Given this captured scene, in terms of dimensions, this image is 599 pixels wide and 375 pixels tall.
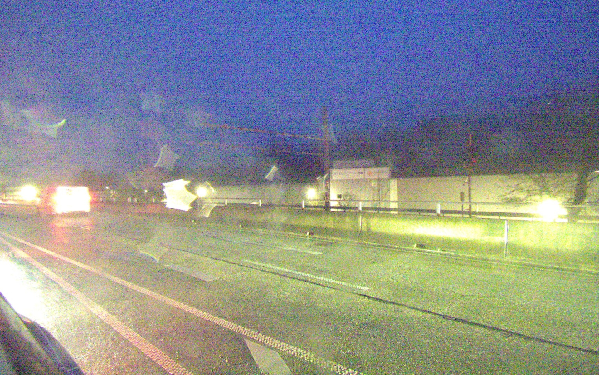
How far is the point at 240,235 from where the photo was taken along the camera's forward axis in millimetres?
10383

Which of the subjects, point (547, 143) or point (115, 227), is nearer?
point (115, 227)

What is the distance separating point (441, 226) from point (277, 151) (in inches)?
728

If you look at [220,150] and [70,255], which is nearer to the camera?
[70,255]

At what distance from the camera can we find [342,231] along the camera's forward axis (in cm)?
928

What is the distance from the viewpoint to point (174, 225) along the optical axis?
14.2m

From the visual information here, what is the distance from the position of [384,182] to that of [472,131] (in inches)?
1446

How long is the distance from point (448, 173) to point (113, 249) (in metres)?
42.4

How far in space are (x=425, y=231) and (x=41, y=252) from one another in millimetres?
9625

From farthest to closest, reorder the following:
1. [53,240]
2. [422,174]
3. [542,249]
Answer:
[422,174]
[53,240]
[542,249]

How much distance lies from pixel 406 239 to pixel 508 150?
2293cm

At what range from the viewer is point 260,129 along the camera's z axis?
2352 cm

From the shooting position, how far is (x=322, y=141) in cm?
3029

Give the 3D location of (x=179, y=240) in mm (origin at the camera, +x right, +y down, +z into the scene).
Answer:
(-3635, 1644, 9772)

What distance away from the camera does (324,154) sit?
99.4 ft

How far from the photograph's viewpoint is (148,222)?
16.1m

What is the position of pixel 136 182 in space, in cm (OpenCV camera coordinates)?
(-3712, -104, 7312)

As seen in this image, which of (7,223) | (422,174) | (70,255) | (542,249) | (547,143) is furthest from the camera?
(422,174)

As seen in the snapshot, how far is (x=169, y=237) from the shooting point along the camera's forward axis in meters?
10.3

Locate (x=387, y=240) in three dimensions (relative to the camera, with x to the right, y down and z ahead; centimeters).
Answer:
(244, 137, 818)

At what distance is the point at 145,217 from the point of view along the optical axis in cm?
1783

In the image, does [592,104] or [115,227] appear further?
[592,104]

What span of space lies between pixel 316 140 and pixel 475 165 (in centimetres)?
1706
